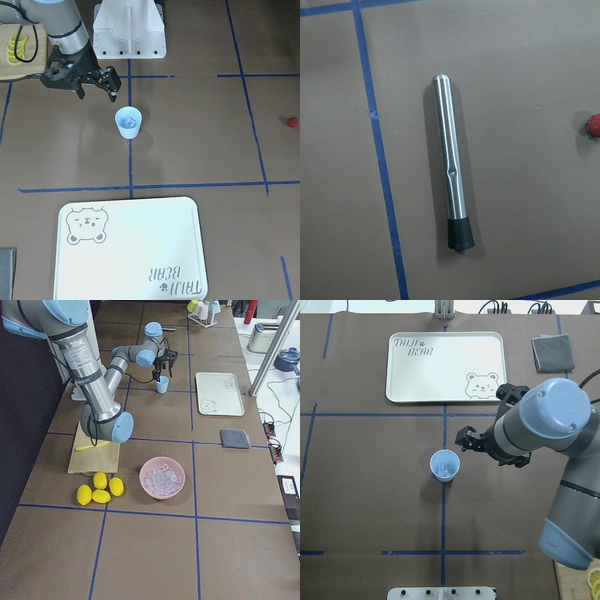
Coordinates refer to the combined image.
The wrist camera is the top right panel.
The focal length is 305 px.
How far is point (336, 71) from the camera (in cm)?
37.3
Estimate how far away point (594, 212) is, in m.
0.393
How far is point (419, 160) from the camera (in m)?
0.378
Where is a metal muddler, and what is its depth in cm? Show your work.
Pixel: (450, 163)
Opposite edges: (436, 75), (462, 250)
Size in pixels = sqrt((462 - 436)^2 + (250 - 75)^2) = 177 px
Real size: about 20.8 cm
Depth = focal length * real size / size in pixels = 305 * 20.8 / 177 = 35.8 cm
